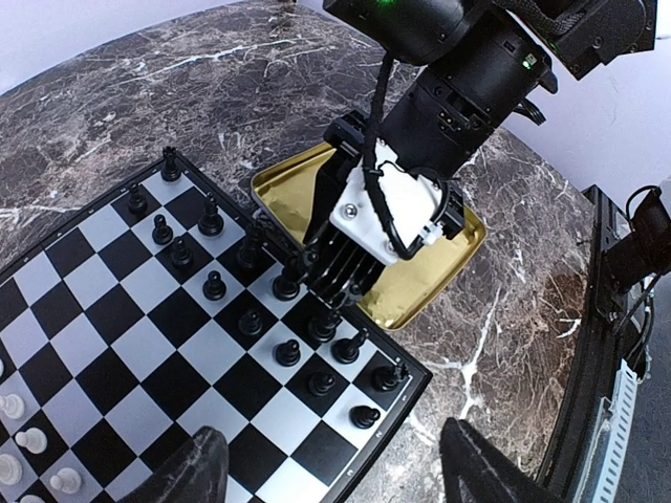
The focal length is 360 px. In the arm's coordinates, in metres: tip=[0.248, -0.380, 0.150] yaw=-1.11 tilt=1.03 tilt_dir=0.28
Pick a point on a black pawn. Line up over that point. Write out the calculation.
Black pawn: at (161, 235)
Spot straight below the gripper: (277, 453)
Error right in the image ≈ -0.092 m
Error up in the image ≈ 0.136 m
Image right, in the arm's axes = (cos(yaw), sin(yaw)) = (cos(-1.11), sin(-1.11)) = (0.445, -0.896)
Image up, in the arm's axes = (-sin(yaw), cos(yaw)) = (0.896, 0.445)
Move = error right · image right + error up · image up = -0.092 · (0.445, -0.896) + 0.136 · (0.896, 0.445) = (0.081, 0.143) m
Goal = tip + move = (0.248, -0.380) + (0.081, 0.143) = (0.329, -0.237) m
Length of the move = √(0.081² + 0.143²) = 0.164 m
Lined up before the move (within 0.02 m)? 0.164 ≥ 0.02, so no
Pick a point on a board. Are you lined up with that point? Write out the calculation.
Board: at (120, 356)
Spot straight below the gripper: (277, 453)
Error right in the image ≈ -0.103 m
Error up in the image ≈ 0.048 m
Image right, in the arm's axes = (cos(yaw), sin(yaw)) = (cos(-1.11), sin(-1.11)) = (0.445, -0.896)
Image up, in the arm's axes = (-sin(yaw), cos(yaw)) = (0.896, 0.445)
Move = error right · image right + error up · image up = -0.103 · (0.445, -0.896) + 0.048 · (0.896, 0.445) = (-0.003, 0.114) m
Goal = tip + move = (0.248, -0.380) + (-0.003, 0.114) = (0.245, -0.266) m
Length of the move = √((-0.003)² + 0.114²) = 0.114 m
Lined up (within 0.02 m)? 0.114 ≥ 0.02, so no
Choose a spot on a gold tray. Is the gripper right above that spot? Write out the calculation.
Gold tray: at (283, 189)
Spot straight below the gripper: (277, 453)
Error right in the image ≈ -0.006 m
Error up in the image ≈ 0.216 m
Image right, in the arm's axes = (cos(yaw), sin(yaw)) = (cos(-1.11), sin(-1.11)) = (0.445, -0.896)
Image up, in the arm's axes = (-sin(yaw), cos(yaw)) = (0.896, 0.445)
Move = error right · image right + error up · image up = -0.006 · (0.445, -0.896) + 0.216 · (0.896, 0.445) = (0.191, 0.101) m
Goal = tip + move = (0.248, -0.380) + (0.191, 0.101) = (0.439, -0.279) m
Length of the move = √(0.191² + 0.101²) = 0.216 m
Lined up (within 0.02 m)? 0.216 ≥ 0.02, so no
